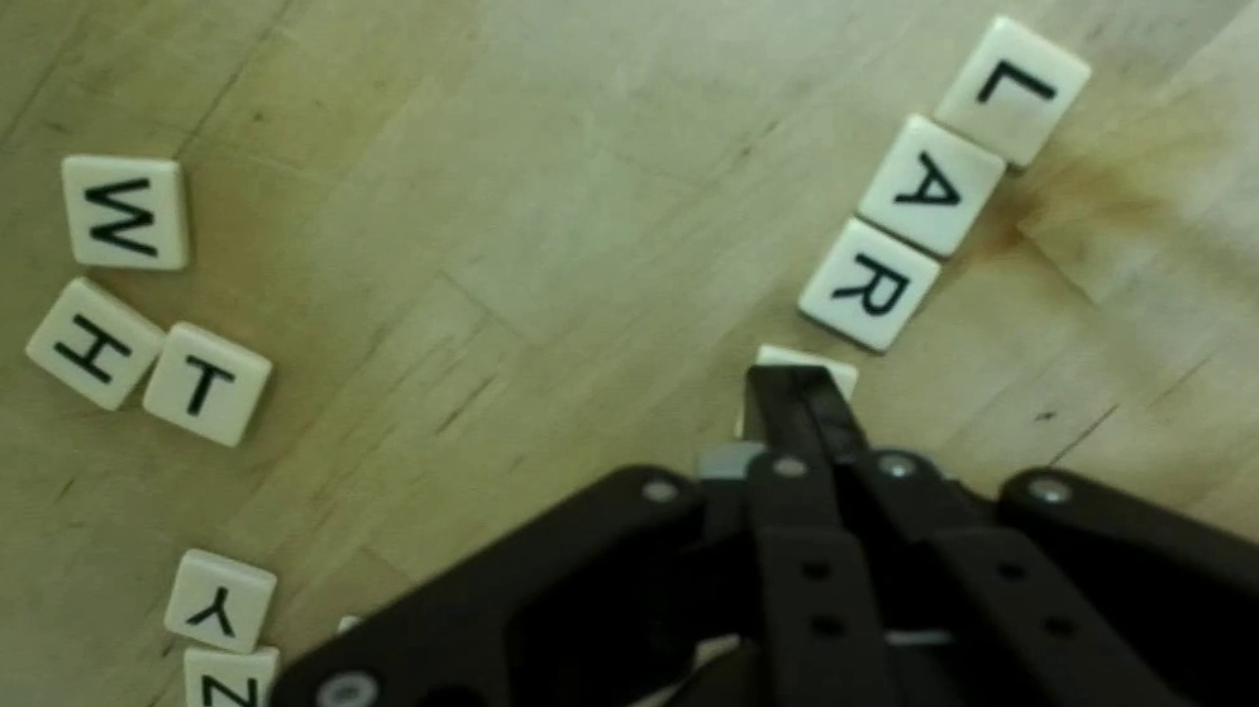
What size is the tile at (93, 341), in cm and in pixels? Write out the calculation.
Physical span ≈ 1.9 cm
Edges: (49, 312), (141, 374)
Span in pixels = √((141 − 49)² + (374 − 312)²) = 111 px
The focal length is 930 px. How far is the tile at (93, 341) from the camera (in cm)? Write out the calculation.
Depth = focal length × physical span / span in pixels = 930 × 1.9 / 111 = 15.9 cm
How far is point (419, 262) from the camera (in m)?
0.17
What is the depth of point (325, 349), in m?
0.17
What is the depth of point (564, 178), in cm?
16.1
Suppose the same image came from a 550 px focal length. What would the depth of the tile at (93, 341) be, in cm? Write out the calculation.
Depth = focal length × physical span / span in pixels = 550 × 1.9 / 111 = 9.4 cm
